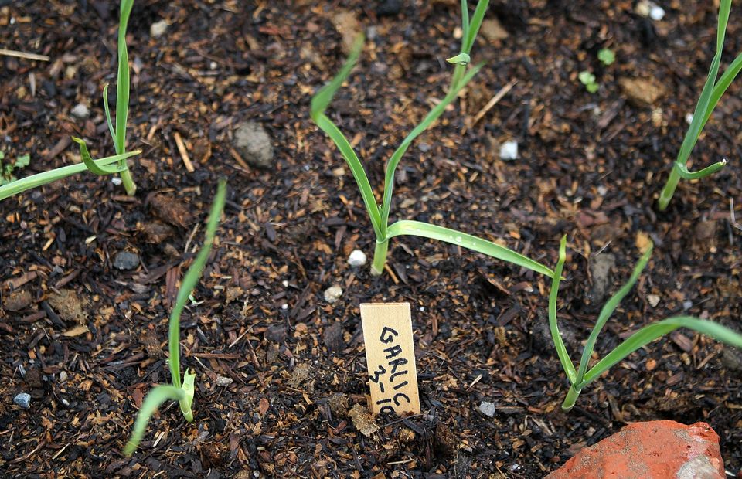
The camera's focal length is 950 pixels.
Judging by the image, how wide do you think the wooden plant marker is in mm? Roughly is fine. Answer in JSON.
Answer: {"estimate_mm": 24}
Would you mind estimating how wide the plant stem at (669, 188) is in mm? Roughly is fine. Answer in JSON.
Answer: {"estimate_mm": 6}
Need to know how long the young garlic plant at (175, 337) is before moving on. [mm] Roughly is fine. Answer in JSON.
Answer: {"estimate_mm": 120}
Please, the length of the small rock at (600, 275) in mm? Roughly is fine. Answer in JSON.
Answer: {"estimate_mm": 28}
Quick one: the plant stem at (669, 188) or the green leaf blade at (465, 242), which is bigger? Answer in JSON.
Answer: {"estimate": "green leaf blade"}
Okay, and how long is the curved green leaf at (192, 281) in mm? Roughly is fine. Answer in JSON.
Answer: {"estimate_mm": 86}
